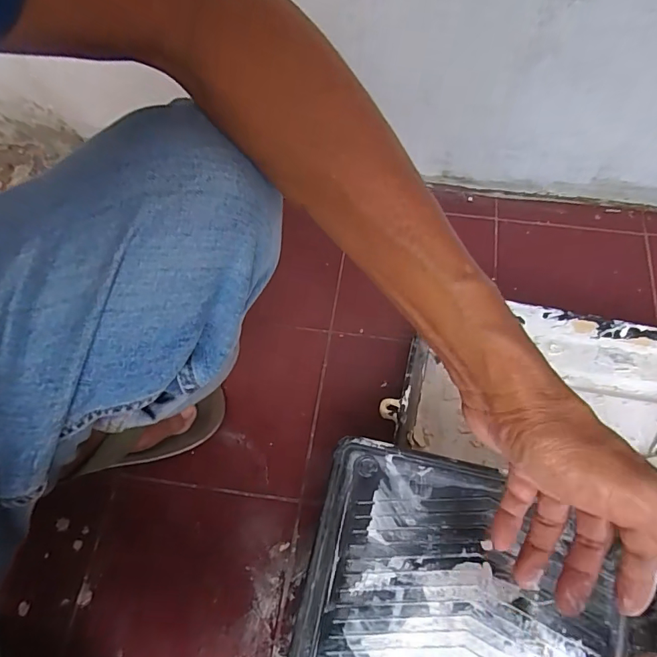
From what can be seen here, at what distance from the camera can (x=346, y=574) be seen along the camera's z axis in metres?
0.394

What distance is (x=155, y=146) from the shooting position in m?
0.217

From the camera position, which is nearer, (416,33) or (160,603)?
(160,603)

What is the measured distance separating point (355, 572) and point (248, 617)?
5.25 inches

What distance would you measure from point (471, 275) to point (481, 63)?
1.421 feet

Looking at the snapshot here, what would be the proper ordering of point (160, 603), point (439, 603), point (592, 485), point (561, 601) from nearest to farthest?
point (592, 485) → point (561, 601) → point (439, 603) → point (160, 603)

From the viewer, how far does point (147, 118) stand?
22.9cm

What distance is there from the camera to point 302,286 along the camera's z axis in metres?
0.603

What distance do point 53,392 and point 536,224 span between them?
23.69 inches

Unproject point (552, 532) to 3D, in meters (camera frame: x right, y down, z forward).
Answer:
(0.123, 0.111, 0.242)

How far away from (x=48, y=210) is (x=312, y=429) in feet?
1.193

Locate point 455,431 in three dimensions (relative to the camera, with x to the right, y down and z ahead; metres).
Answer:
(0.140, 0.114, 0.497)

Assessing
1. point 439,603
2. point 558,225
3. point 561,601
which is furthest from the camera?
point 558,225

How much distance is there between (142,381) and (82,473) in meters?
0.301

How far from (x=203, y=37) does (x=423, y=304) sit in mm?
147

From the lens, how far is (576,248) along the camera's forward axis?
613 millimetres

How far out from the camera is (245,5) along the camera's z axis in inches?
8.27

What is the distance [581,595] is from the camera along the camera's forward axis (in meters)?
0.225

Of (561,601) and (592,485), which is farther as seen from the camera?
(561,601)

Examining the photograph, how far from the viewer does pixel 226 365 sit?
1.292 ft

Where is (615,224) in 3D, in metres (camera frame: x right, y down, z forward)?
(0.391, -0.140, 0.616)

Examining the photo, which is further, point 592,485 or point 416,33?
point 416,33

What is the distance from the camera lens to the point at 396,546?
0.394 meters
